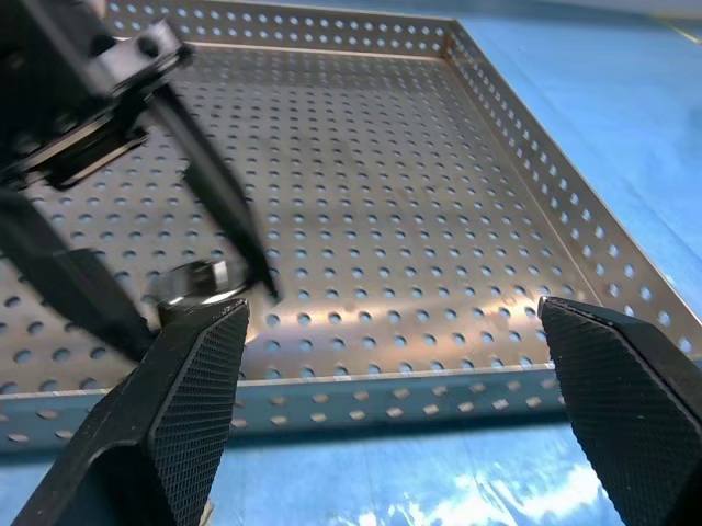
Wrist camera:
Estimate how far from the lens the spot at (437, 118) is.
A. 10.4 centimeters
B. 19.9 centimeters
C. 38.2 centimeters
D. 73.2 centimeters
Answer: C
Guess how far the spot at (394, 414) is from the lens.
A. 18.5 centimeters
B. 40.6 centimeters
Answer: A
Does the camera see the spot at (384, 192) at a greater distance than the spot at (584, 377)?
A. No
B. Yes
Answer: B
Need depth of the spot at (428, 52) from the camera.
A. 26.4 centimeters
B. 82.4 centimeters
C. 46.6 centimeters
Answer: C
